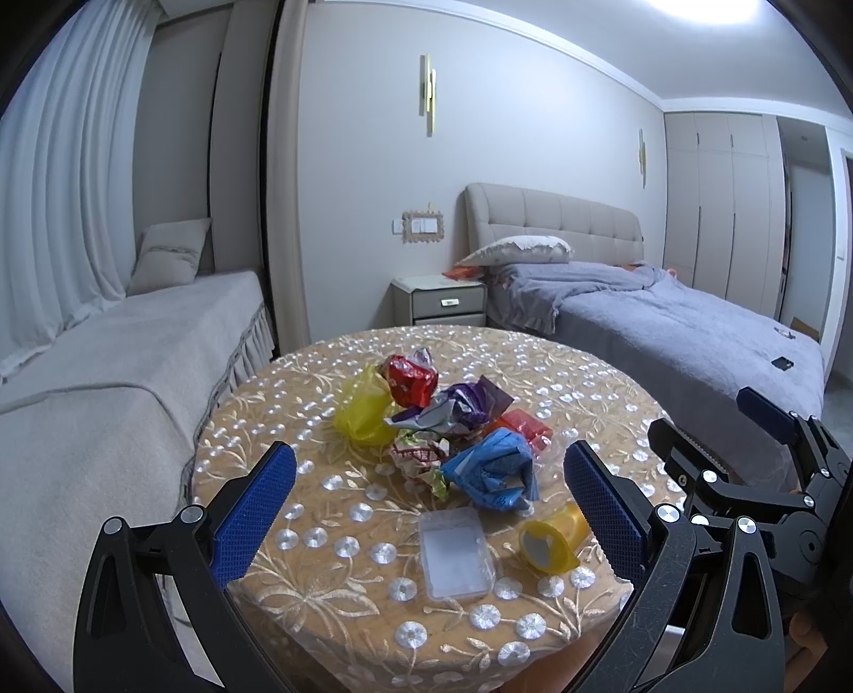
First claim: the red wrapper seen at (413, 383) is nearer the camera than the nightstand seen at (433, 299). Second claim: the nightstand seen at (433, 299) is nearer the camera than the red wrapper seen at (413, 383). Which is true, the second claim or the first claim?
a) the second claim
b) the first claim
b
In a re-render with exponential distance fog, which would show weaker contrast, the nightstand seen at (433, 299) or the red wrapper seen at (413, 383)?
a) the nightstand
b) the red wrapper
a
